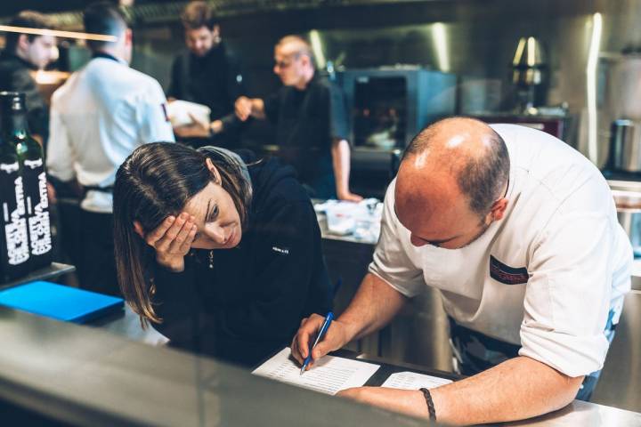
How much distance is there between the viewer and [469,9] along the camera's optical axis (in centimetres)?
352

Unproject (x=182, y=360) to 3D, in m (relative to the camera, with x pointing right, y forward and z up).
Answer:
(-0.09, 0.41, -0.10)

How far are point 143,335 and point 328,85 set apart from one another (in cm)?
192

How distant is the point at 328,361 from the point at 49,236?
0.63m

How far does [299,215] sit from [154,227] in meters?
0.31

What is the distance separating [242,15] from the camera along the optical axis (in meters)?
4.11

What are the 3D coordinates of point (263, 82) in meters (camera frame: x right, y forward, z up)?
(-0.39, 4.04, 0.90)

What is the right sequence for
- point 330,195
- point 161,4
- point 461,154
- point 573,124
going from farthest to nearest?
point 161,4 > point 573,124 > point 330,195 > point 461,154

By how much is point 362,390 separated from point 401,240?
1.62 feet

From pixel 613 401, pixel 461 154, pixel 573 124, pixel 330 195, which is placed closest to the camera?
pixel 461 154

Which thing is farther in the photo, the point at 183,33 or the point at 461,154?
the point at 183,33

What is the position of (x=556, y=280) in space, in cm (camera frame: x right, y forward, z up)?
(39, 97, -11)

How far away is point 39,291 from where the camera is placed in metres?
1.15

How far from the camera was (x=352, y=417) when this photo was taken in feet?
1.13

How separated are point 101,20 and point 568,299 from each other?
1556 millimetres

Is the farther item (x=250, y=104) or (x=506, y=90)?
(x=506, y=90)

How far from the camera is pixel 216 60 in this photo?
9.74 ft

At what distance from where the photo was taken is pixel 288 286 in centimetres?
119

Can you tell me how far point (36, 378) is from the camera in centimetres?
40

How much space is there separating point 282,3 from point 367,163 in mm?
1446

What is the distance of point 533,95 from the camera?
10.8 feet

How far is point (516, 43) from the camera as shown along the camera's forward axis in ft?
11.1
